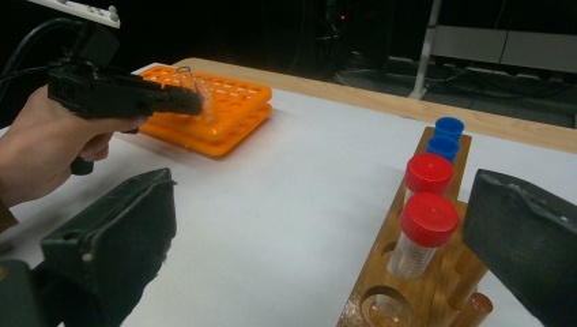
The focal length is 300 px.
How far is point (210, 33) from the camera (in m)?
1.60
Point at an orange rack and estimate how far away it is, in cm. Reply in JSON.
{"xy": [241, 108], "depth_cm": 37.1}
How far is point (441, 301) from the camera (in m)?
0.20
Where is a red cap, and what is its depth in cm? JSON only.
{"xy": [429, 215], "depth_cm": 11.8}
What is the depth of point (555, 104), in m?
1.54
